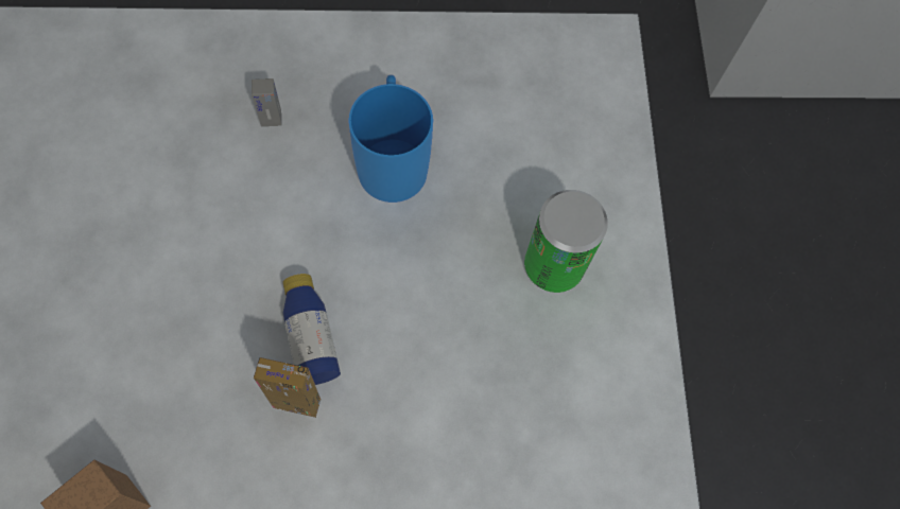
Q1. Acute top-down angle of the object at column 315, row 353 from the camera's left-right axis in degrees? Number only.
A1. 75

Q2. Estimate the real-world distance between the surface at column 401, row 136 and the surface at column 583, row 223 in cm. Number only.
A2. 26

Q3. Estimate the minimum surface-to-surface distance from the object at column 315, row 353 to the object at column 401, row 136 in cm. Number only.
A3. 12

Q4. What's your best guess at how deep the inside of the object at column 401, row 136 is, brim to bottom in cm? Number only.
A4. 10

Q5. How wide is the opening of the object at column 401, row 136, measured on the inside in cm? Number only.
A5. 8

